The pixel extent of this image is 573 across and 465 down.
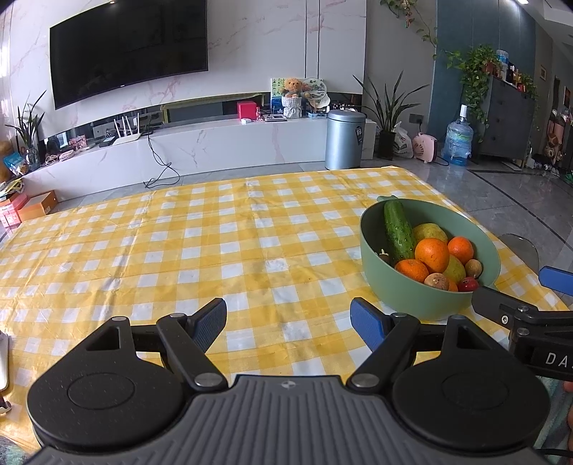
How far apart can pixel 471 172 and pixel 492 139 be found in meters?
0.703

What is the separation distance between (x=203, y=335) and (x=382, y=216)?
0.318 m

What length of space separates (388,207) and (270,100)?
1.755 metres

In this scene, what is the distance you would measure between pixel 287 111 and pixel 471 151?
191.8 centimetres

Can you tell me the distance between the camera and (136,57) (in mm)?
1262

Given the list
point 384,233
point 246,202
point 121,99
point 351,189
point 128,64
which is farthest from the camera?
point 121,99

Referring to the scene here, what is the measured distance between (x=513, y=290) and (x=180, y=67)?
1974 millimetres

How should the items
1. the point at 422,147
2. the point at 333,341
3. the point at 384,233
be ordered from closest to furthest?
1. the point at 333,341
2. the point at 384,233
3. the point at 422,147

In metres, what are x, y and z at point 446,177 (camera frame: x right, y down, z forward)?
(1.263, -0.492, 1.809)

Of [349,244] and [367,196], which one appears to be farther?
[367,196]

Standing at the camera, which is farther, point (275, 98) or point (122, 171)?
point (275, 98)

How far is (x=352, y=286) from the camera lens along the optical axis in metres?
0.346

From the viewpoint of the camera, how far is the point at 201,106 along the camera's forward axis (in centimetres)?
173.2

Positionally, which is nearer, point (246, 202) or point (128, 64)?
point (246, 202)

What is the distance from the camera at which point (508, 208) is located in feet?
4.755

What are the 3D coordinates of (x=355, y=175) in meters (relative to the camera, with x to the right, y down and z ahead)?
(0.173, -0.163, 0.653)

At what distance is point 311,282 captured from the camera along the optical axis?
13.87 inches

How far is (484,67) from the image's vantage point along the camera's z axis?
5.449ft

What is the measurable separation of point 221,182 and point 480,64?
2792 mm

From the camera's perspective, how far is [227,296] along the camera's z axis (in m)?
0.330

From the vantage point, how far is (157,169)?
161.8 centimetres

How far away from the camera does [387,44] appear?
168.4 centimetres

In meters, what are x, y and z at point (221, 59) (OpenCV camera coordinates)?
(-0.464, -1.266, 1.526)
